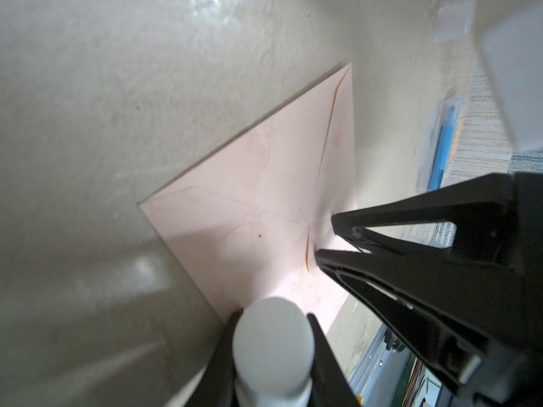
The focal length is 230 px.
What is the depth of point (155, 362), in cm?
7.4
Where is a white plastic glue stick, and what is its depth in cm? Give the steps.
Pixel: (272, 336)
Opposite edges: (232, 352), (313, 352)
Apparent span = 313 - 232 = 81 px
Real span ~ 2.3 cm
Distance = focal length * real span / apparent span = 230 * 2.3 / 81 = 6.5 cm
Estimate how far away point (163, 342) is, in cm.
7.4
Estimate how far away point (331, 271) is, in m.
0.13
